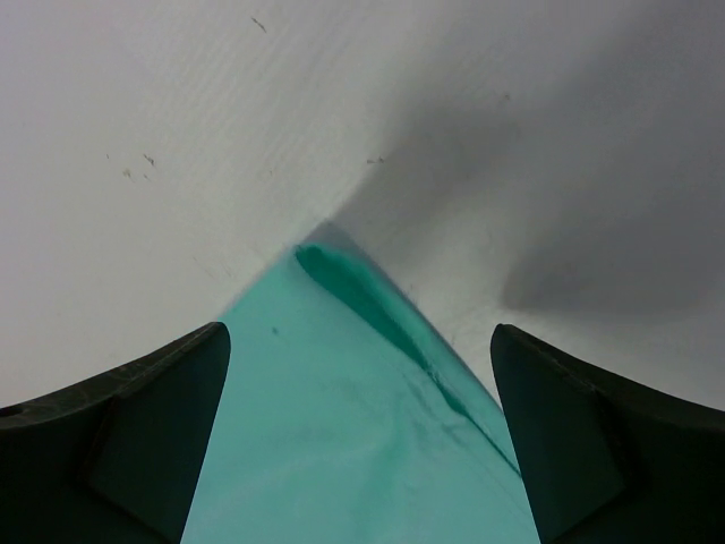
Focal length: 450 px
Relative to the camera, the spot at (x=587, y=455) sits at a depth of 8.3 cm.
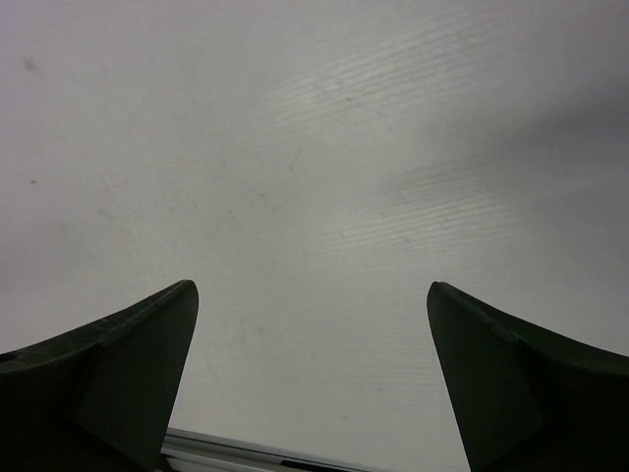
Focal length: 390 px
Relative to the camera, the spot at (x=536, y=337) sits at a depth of 8.6 cm.
